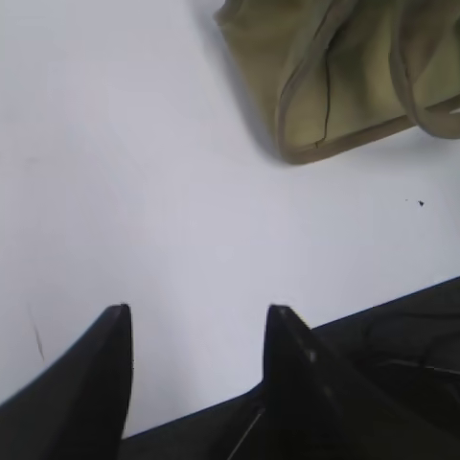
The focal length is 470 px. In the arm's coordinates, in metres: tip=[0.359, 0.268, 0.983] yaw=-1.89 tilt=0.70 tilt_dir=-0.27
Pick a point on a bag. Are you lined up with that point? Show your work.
Bag: pixel (343, 74)
Where the gripper would land, going straight down: (205, 369)
Error right in the image ≈ 0.094 m
Error up in the image ≈ 0.190 m
Image right, in the arm's axes = (cos(yaw), sin(yaw)) = (cos(-1.89), sin(-1.89)) = (-0.314, -0.949)
Image up, in the arm's axes = (-sin(yaw), cos(yaw)) = (0.949, -0.314)
Move = error right × image right + error up × image up = 0.094 × (-0.314, -0.949) + 0.190 × (0.949, -0.314) = (0.151, -0.149) m
Target = tip + move = (0.359, 0.268) + (0.151, -0.149) = (0.510, 0.119) m
Length of the move = √(0.151² + (-0.149)²) = 0.212 m
Lined up (within 0.02 m)? 0.212 ≥ 0.02, so no
